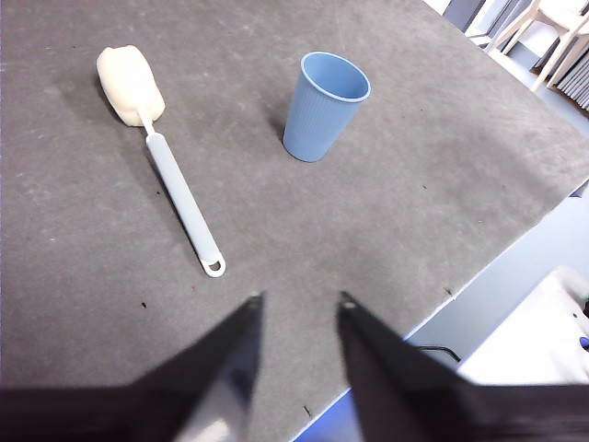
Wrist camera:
<question>Work out which of the spot at (x=62, y=376) and the spot at (x=311, y=158) is closer to the camera.</question>
<answer>The spot at (x=62, y=376)</answer>
<question>Quick one: depth of the spot at (x=21, y=309)?</question>
<answer>About 0.314 meters</answer>
<question>What's the range from the camera to the spot at (x=378, y=189)?</question>
<answer>About 0.536 meters</answer>
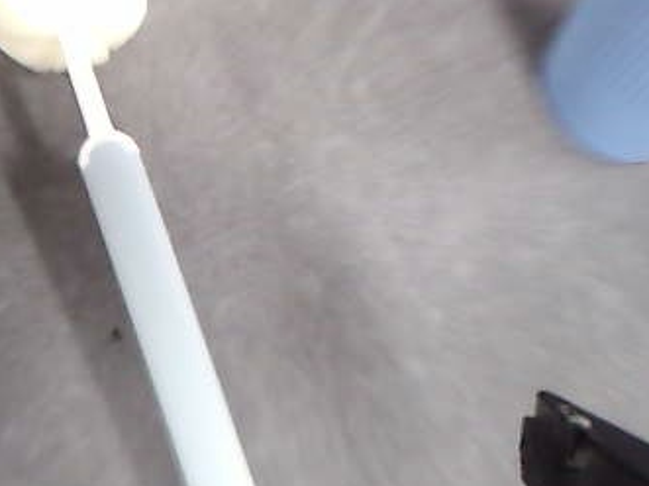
<question>Work out which of the spot at (x=534, y=441) and the spot at (x=279, y=75) is closer to the camera.</question>
<answer>The spot at (x=534, y=441)</answer>
<question>Quick one: depth of the spot at (x=293, y=204)?</question>
<answer>About 0.301 meters</answer>
<question>What's the range from the camera to the spot at (x=436, y=8)?</question>
<answer>About 0.342 meters</answer>
